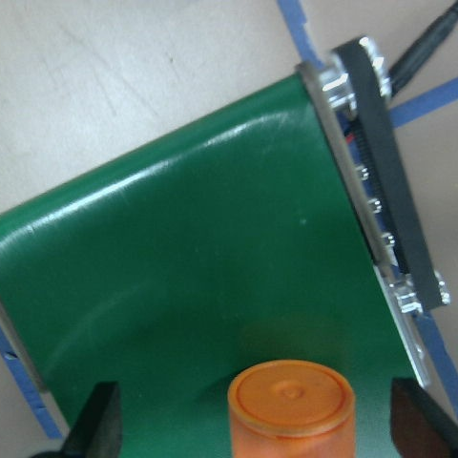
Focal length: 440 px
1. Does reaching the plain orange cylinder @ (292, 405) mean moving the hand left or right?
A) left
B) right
B)
